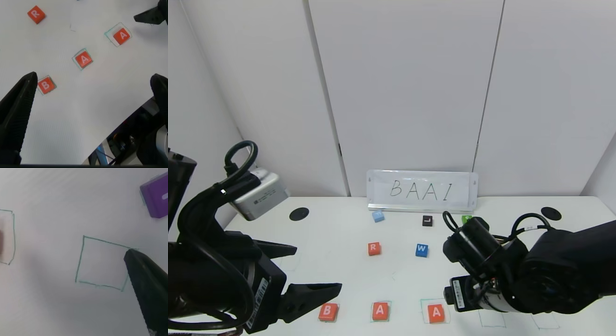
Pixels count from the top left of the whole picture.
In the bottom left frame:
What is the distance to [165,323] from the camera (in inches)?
3.82

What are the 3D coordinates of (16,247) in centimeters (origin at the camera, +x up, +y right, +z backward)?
(0.4, -6.2, -18.2)

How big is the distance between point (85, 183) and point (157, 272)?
0.103 meters

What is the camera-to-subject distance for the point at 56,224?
0.184 meters

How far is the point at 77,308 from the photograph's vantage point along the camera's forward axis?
20.7cm

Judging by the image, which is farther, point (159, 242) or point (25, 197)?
point (159, 242)

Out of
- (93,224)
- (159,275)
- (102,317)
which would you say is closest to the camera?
(159,275)

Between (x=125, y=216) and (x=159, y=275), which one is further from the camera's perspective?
(x=125, y=216)

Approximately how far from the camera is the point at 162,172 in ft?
0.628

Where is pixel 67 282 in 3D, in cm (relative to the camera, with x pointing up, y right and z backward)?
(-3.0, -1.6, -19.9)

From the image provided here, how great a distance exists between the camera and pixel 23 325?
0.659 ft

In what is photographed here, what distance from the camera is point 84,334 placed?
0.709 feet

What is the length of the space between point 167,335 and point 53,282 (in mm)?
121

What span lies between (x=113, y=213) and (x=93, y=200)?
0.84 inches

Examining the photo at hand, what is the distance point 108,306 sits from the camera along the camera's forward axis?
21.3 cm

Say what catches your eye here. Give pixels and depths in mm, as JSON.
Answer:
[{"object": "bare teal square", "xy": [102, 263], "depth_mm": 201}]

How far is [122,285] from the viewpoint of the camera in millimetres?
211

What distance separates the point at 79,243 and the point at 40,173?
0.233 ft
